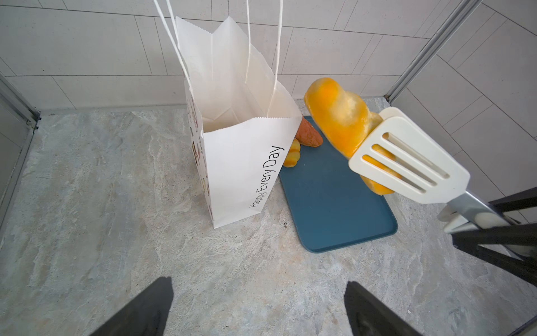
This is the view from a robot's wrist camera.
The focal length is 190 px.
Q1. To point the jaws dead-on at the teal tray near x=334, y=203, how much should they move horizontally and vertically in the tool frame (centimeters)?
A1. right 19.6 cm, then down 18.3 cm

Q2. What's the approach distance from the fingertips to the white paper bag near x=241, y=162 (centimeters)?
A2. around 15.9 cm

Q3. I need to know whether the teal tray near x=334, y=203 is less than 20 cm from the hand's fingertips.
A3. no

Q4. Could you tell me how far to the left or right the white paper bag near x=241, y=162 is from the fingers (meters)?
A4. left 0.021 m

